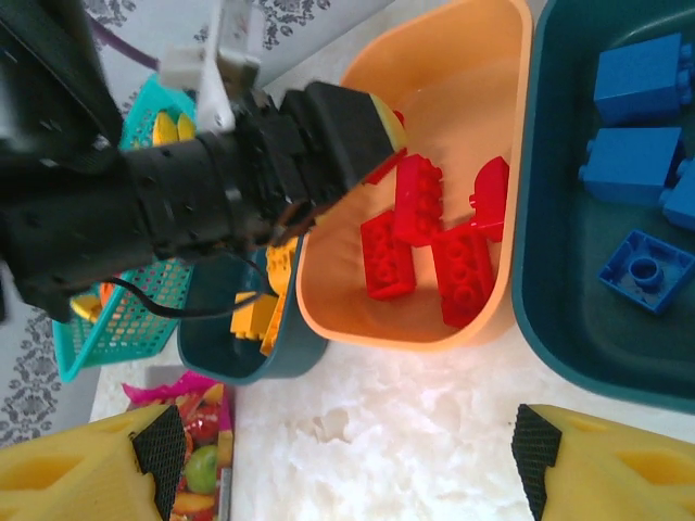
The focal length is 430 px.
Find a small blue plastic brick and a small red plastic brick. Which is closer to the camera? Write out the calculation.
Small blue plastic brick: at (645, 78), depth ~ 23.0 cm
Small red plastic brick: at (389, 271), depth ~ 32.2 cm
Compare the depths: 23.0 < 32.2
Closer to the camera: small blue plastic brick
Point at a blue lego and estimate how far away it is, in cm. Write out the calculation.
Pixel: (633, 163)
Edges: (632, 128), (632, 203)
Size in the image = 203 - 128 = 75 px
Real size ~ 4.1 cm
Distance = focal length * real size / size in the image = 430 * 4.1 / 75 = 23.5 cm
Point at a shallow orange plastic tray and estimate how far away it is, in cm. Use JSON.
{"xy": [450, 70], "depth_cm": 34.1}
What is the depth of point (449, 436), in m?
0.284
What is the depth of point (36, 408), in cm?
66.1
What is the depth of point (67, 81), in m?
0.153
